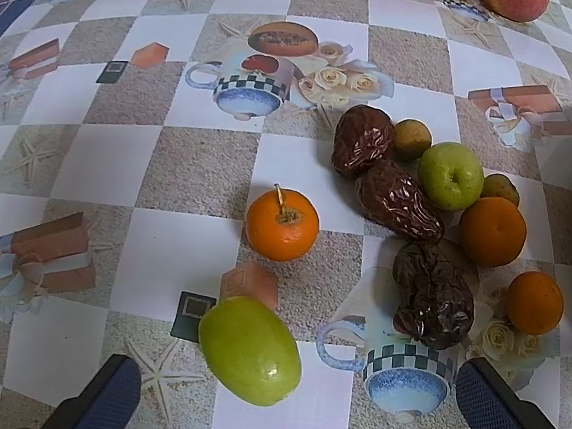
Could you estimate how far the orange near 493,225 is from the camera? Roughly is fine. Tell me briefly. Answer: Approximately 7 inches.
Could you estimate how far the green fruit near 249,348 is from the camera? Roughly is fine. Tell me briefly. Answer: Approximately 6 inches.
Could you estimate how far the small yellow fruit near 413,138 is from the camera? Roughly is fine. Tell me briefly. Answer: Approximately 8 inches.
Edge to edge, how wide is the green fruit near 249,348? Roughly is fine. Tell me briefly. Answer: 2 inches or so.
